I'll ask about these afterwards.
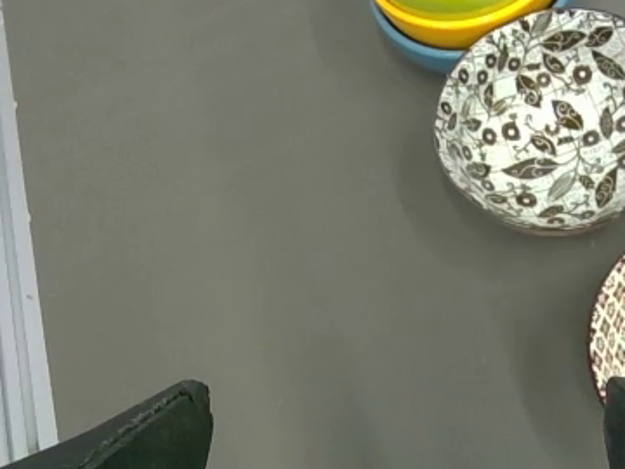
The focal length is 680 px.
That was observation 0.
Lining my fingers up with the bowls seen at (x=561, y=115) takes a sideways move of 8 centimetres to the right.
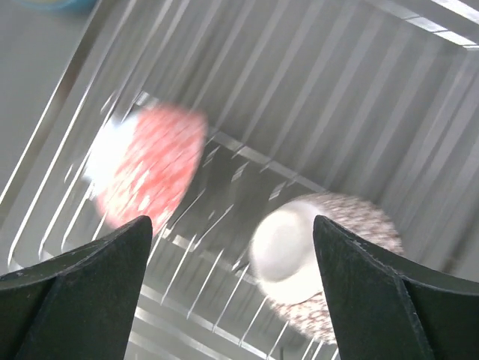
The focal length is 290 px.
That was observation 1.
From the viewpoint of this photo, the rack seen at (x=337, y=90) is 31 centimetres away.
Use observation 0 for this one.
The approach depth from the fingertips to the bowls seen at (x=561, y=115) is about 23 centimetres.
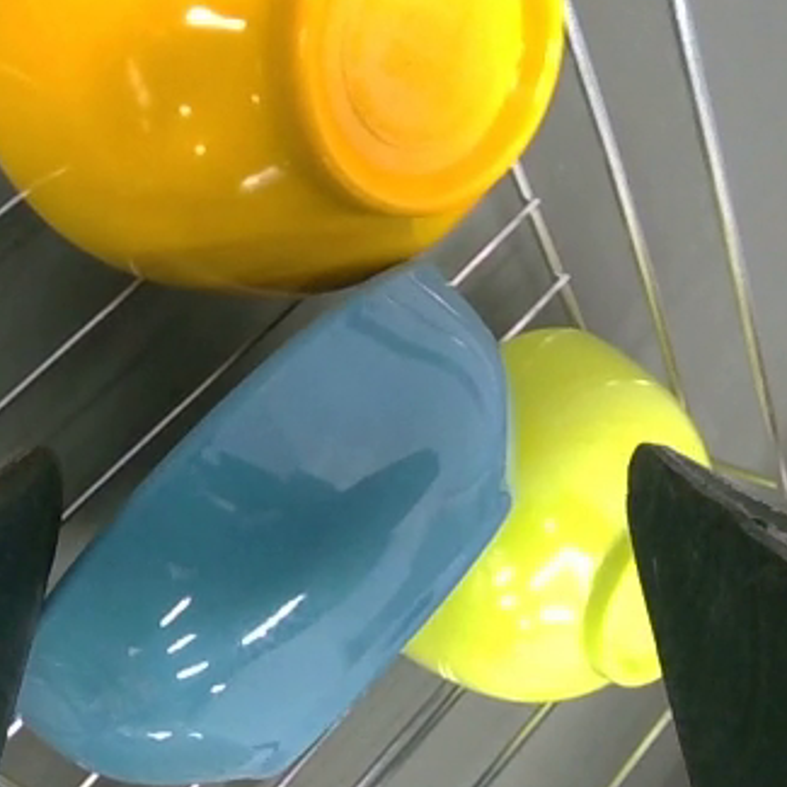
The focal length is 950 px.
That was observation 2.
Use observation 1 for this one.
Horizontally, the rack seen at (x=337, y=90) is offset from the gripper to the right.
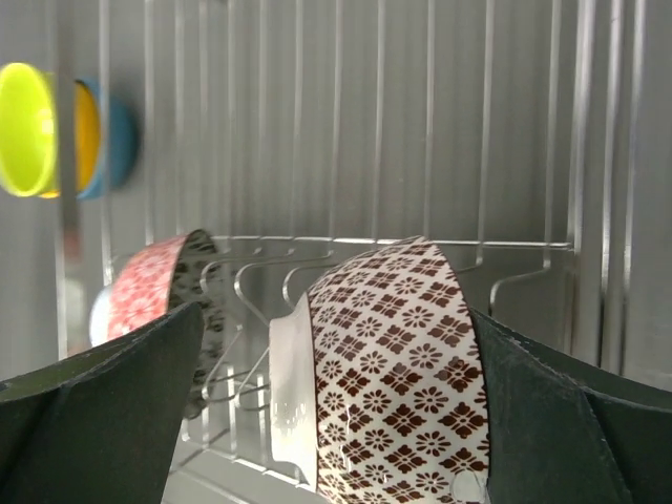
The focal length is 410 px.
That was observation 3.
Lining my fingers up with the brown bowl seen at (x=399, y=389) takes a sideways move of 2 centimetres to the right.
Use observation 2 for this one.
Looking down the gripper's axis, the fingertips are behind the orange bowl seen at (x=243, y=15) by 3 centimetres.
